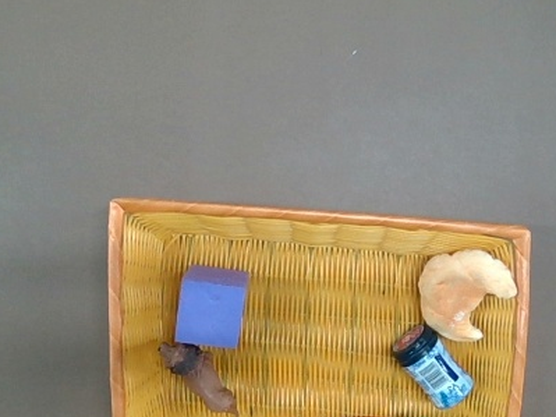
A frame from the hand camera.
If someone subtracted the length of the small can seen at (418, 350) from the length of the yellow tray seen at (330, 299) and got a negative number, did they make an error?

yes

If the yellow tray seen at (330, 299) were set centered on the small can seen at (418, 350), would some of the small can seen at (418, 350) still show around it when seen from above?

no

Would the small can seen at (418, 350) mostly fit inside a crop of the image's right half?

yes

If the photo were mistakenly rotated 180 degrees and then flipped top-to-bottom, which side of centre would the small can seen at (418, 350) be on, left or right?

left

